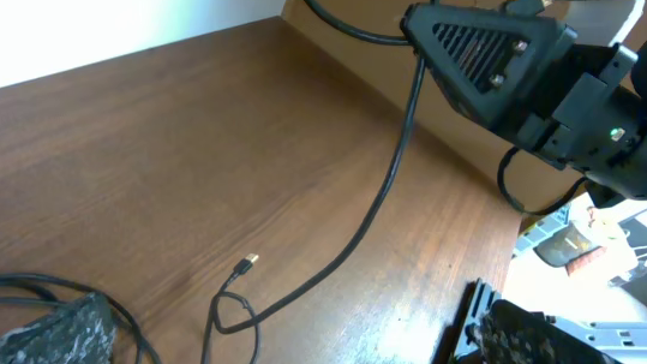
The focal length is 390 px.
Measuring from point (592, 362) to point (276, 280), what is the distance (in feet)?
1.641

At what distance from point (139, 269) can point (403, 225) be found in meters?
0.461

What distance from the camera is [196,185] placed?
0.587 m

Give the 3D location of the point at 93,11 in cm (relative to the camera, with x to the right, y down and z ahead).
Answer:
(-36.3, -26.9, 59.2)

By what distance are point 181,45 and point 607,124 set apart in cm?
77.1

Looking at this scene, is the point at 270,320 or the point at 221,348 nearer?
the point at 221,348

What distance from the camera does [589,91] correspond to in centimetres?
20.4

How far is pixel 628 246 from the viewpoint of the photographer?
95.75 inches

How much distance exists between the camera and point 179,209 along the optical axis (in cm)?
54.8

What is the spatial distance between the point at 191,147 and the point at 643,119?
22.32 inches

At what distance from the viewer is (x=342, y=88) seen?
0.959 meters

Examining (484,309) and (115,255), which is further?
(484,309)

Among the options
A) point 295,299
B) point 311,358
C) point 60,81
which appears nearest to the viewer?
point 311,358

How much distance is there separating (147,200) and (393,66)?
0.693 m

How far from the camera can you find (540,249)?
2.510 m

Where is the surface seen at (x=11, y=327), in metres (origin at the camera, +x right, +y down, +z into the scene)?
(-0.317, 0.147, 0.378)

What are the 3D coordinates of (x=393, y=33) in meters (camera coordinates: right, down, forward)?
(0.168, -0.361, 0.950)

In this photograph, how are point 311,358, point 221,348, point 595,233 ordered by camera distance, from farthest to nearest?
point 595,233 > point 311,358 > point 221,348

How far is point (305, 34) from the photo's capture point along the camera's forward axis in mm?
1061

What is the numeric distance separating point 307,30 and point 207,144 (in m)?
0.558

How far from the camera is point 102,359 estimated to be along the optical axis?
8.8cm

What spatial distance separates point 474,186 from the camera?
3.065ft

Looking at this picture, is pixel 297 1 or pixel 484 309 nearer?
pixel 484 309
